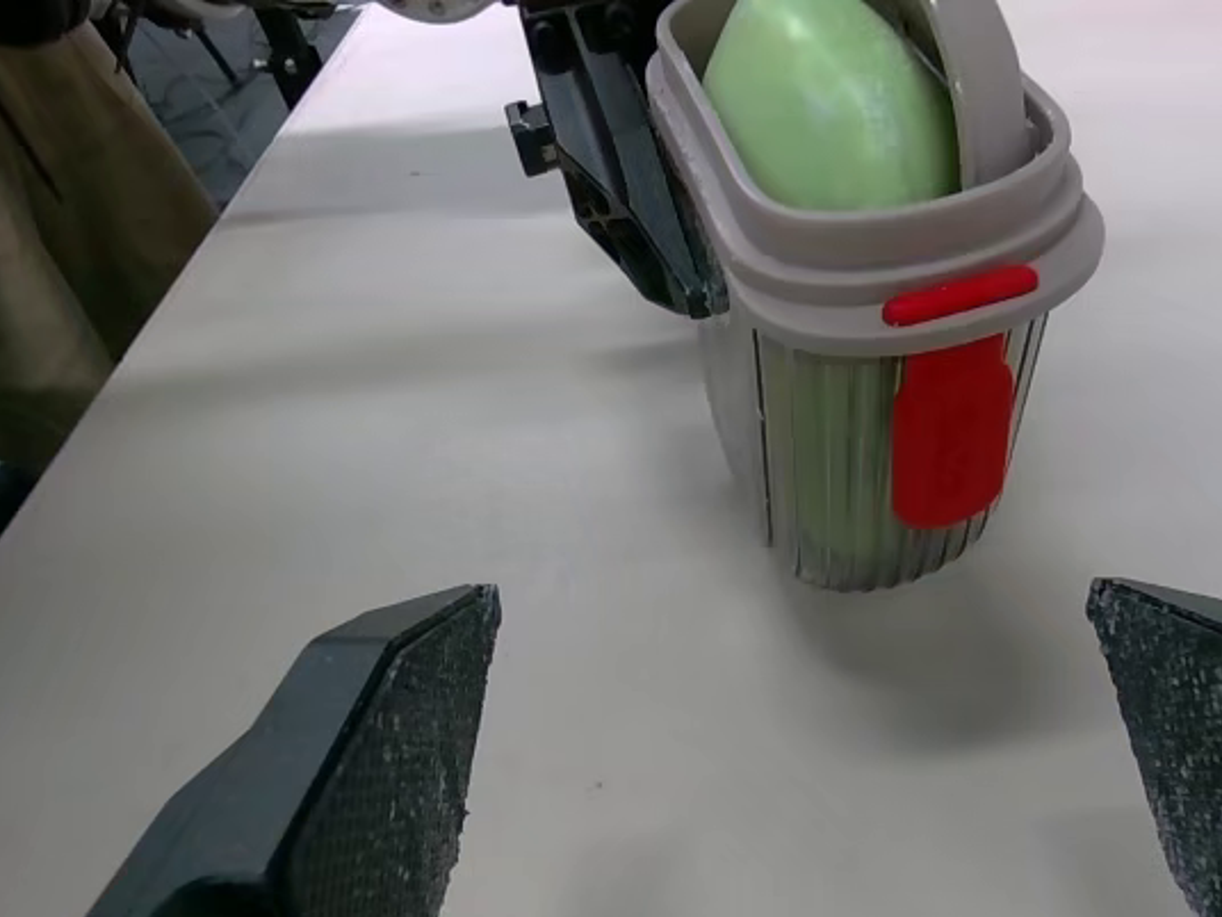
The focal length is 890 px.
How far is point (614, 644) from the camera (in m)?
0.15
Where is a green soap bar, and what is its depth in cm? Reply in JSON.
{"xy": [840, 124], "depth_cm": 12.0}
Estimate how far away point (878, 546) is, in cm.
15.0
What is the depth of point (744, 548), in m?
0.17
